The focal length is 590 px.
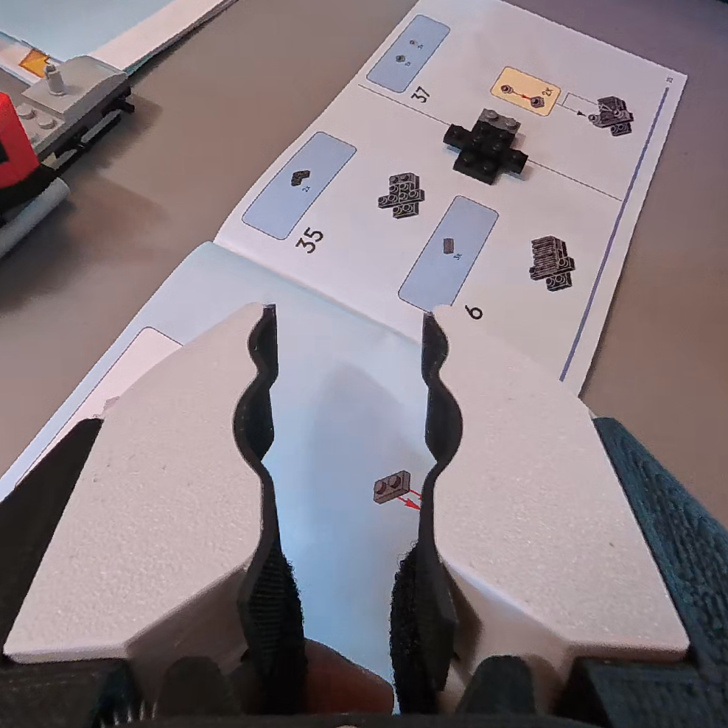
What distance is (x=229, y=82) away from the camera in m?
0.232

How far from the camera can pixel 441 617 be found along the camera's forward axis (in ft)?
0.244

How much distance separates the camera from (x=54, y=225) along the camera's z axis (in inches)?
7.44

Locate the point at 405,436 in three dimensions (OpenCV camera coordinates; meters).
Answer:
(0.011, 0.020, 0.171)

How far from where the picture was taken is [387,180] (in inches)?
8.56

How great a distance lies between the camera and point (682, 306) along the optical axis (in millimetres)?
209

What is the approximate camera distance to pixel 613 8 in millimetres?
293

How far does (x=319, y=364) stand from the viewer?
0.178 meters

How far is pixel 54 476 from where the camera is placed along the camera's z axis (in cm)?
8.2

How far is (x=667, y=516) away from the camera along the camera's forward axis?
0.255ft

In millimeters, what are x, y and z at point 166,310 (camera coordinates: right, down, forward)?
(-61, -17, 177)

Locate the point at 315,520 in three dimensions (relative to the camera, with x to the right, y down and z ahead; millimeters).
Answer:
(-14, 41, 157)
